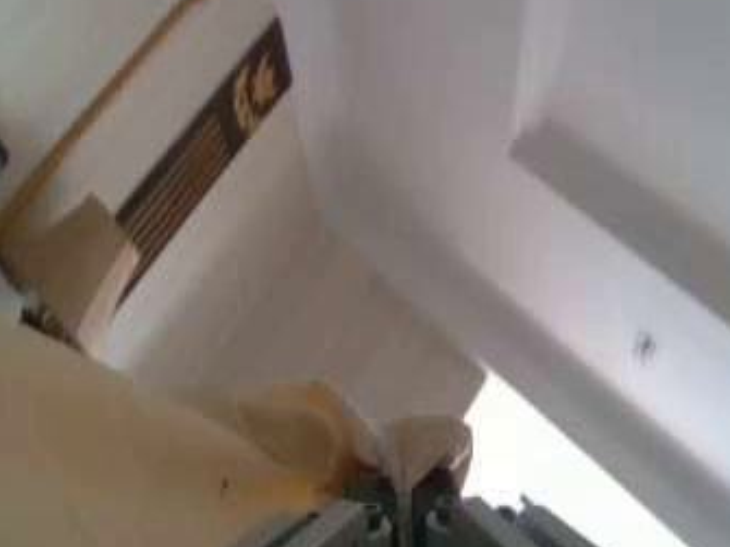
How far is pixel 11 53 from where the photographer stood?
2023 millimetres

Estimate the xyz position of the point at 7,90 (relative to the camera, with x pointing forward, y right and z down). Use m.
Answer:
(2.059, -1.059, -0.407)

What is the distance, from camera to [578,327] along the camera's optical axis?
3229 mm

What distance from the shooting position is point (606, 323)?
9.995ft

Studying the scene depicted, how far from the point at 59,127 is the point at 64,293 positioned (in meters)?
0.419

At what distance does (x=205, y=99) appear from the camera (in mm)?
2788

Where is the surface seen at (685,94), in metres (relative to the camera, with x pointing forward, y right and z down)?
(2.212, 0.996, -0.418)

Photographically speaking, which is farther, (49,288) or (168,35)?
(168,35)

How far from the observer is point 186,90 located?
268.3 centimetres

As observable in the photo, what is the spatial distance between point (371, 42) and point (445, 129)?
42.1cm

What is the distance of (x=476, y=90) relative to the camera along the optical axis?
2731mm

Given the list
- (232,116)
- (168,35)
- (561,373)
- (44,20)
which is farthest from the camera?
(561,373)

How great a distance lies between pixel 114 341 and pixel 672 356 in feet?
7.515

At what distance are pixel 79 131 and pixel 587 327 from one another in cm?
219.0

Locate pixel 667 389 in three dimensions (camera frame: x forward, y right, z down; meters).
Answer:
(3.023, 1.280, 0.365)

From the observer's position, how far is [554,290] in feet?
10.437

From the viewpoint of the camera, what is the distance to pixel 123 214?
266.9 cm

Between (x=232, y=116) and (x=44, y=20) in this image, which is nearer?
(x=44, y=20)

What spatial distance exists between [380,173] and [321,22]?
784 millimetres

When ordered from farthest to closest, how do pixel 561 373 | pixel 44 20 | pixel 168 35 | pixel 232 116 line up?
1. pixel 561 373
2. pixel 232 116
3. pixel 168 35
4. pixel 44 20

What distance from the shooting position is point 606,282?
9.450ft

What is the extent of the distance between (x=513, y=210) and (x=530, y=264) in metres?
0.267

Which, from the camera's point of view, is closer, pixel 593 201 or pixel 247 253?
pixel 593 201
